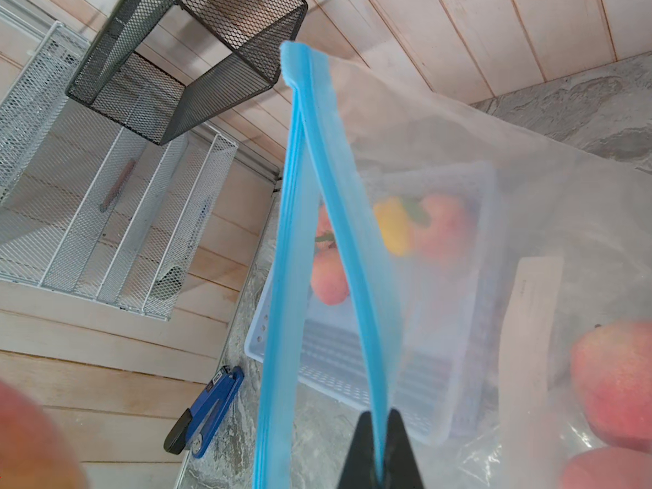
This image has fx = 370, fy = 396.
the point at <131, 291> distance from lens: 0.693 m
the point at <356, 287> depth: 0.093 m
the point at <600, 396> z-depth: 0.252 m
